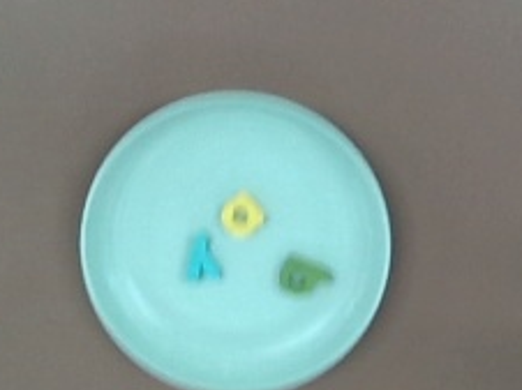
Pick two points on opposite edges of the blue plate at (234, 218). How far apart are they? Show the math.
Real size ≈ 19.7 cm
Edges: (81, 244), (389, 244)
Apparent size = 389 - 81 = 308 px
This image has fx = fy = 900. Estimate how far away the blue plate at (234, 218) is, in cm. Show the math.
Distance = focal length × real size / apparent size = 900 × 19.7 / 308 = 57.6 cm
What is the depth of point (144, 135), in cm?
56.6
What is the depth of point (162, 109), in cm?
58.5
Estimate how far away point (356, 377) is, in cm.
60.6
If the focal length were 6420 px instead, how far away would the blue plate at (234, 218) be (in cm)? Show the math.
Distance = focal length × real size / apparent size = 6420 × 19.7 / 308 = 410.6 cm
